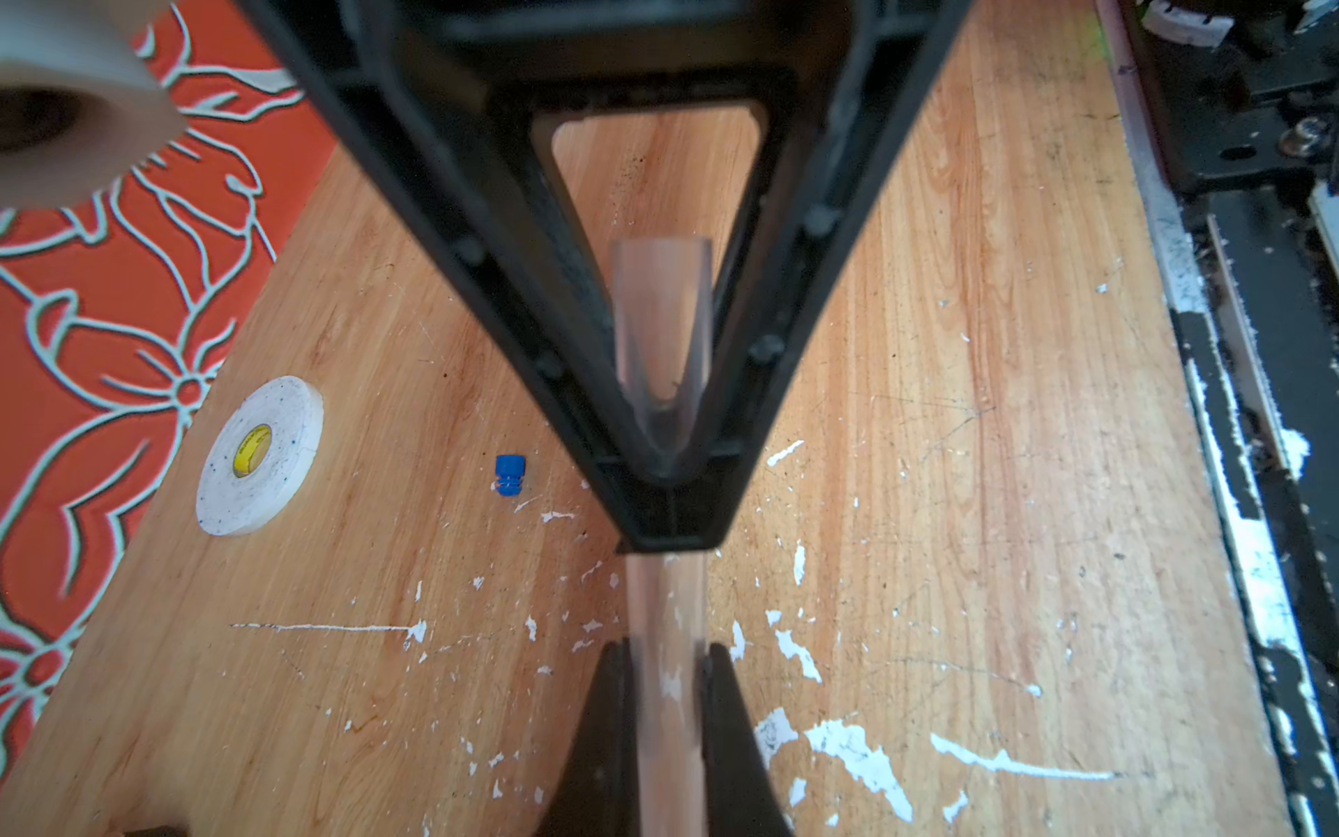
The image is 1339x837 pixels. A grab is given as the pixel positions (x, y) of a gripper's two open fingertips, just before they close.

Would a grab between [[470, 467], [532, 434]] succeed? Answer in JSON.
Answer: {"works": false, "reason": "misses"}

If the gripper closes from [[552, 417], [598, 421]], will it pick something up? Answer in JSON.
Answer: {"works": false, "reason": "misses"}

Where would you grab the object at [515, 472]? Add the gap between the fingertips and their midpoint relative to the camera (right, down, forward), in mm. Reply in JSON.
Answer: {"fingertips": [[493, 490], [539, 460]], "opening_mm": 33, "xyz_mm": [-94, 38, 271]}

